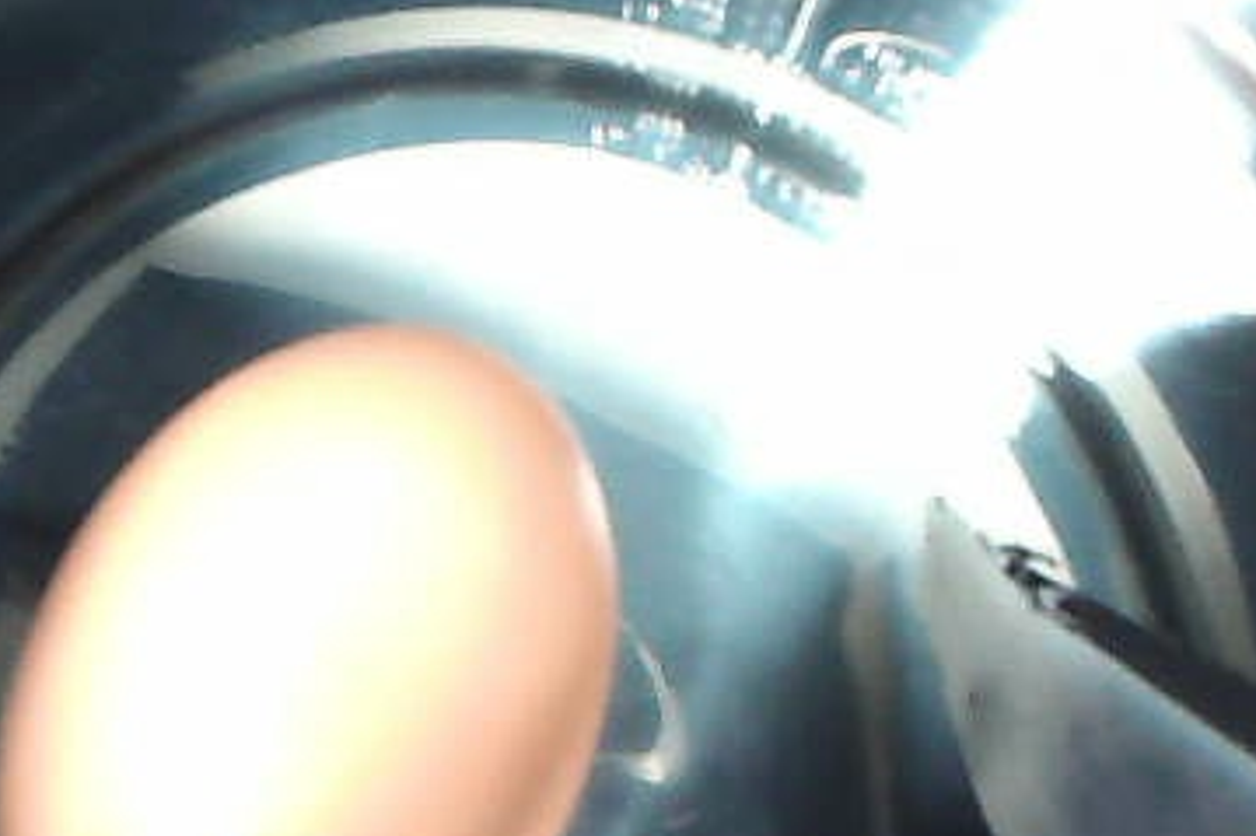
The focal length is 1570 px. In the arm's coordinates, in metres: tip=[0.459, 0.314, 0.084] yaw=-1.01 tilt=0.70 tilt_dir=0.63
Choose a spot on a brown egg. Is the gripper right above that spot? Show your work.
Brown egg: pixel (295, 736)
Going straight down, the gripper lands at: (397, 572)
Gap right in the picture ≈ -0.005 m
Gap up in the picture ≈ -0.014 m
Picture right, in the arm's axes = (cos(yaw), sin(yaw)) = (cos(-1.01), sin(-1.01)) = (0.532, -0.847)
Picture up, in the arm's axes = (-sin(yaw), cos(yaw)) = (0.847, 0.532)
Move = gap right · picture right + gap up · picture up = -0.005 · (0.532, -0.847) + (-0.014) · (0.847, 0.532) = (-0.015, -0.003) m
Target = tip + move = (0.459, 0.314) + (-0.015, -0.003) = (0.444, 0.311) m
Length of the move = √((-0.015)² + (-0.003)²) = 0.015 m
Lined up (within 0.02 m)? 0.015 < 0.02, so yes
